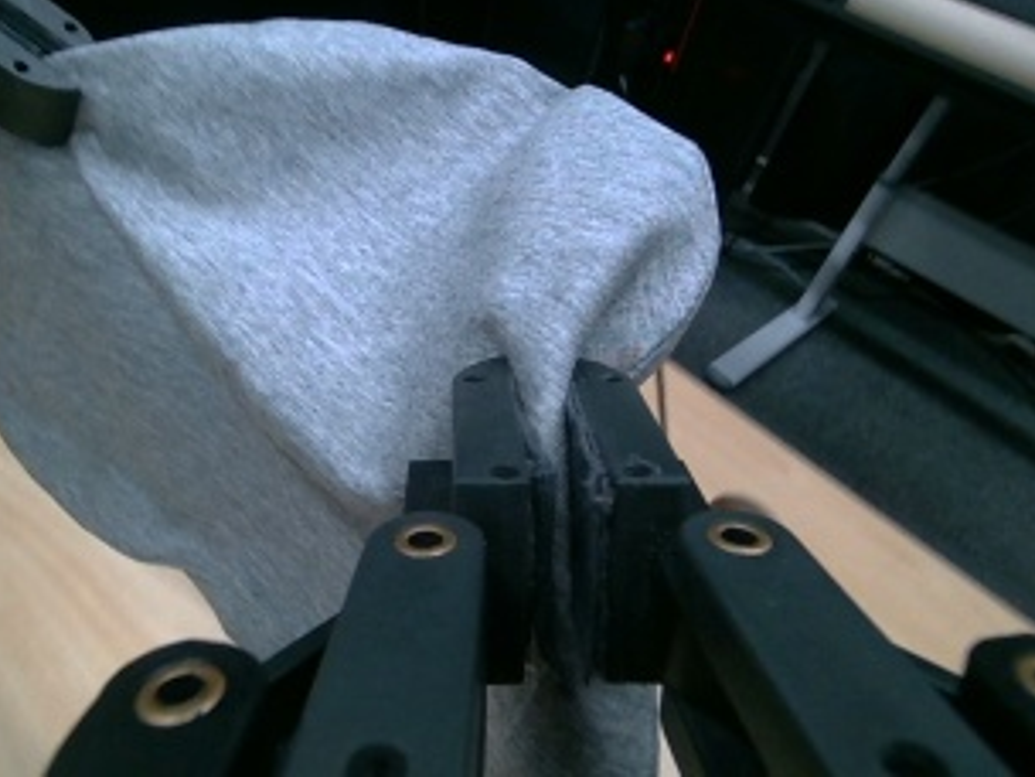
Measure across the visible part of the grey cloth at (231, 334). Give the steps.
Physical size: about 17.7 cm
Opposite edges: (64, 502), (507, 59)
Apparent size = sqrt((507 - 64)^2 + (502 - 59)^2) = 626 px
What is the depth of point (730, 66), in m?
1.877
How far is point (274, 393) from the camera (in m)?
0.156
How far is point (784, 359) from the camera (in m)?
1.646
